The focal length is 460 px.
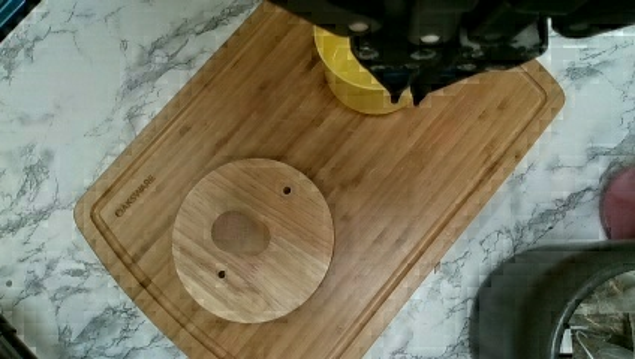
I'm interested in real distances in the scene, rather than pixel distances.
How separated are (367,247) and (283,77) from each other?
0.186m

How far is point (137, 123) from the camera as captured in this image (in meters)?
0.475

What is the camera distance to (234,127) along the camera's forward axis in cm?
45.0

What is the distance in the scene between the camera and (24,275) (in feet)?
1.482

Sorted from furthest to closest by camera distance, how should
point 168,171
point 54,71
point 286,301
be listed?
point 54,71 → point 168,171 → point 286,301

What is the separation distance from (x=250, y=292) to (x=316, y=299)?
0.060m

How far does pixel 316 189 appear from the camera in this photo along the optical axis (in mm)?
406

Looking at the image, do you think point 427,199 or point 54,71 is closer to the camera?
point 427,199

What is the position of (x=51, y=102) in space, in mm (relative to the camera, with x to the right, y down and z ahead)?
(-287, -76, 488)

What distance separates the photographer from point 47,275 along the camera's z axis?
450 mm

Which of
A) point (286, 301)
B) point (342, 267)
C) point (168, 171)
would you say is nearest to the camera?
point (286, 301)

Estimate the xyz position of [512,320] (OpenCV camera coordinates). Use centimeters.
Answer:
(12.6, 9.8, 31.0)

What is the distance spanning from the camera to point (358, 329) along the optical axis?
1.327 feet

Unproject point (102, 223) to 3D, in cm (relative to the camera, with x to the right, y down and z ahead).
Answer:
(-21.2, 4.7, 44.3)

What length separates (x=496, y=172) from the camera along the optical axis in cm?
42.8

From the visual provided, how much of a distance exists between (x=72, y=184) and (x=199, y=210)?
155mm

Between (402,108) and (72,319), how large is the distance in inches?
14.66

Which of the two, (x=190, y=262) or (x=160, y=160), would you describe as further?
(x=160, y=160)

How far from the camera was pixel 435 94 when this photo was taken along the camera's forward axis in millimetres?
446

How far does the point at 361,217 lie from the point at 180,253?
0.163 meters

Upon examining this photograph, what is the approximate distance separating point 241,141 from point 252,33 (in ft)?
0.378

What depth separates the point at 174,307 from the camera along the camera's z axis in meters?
0.419

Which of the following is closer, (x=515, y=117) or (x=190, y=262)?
(x=190, y=262)
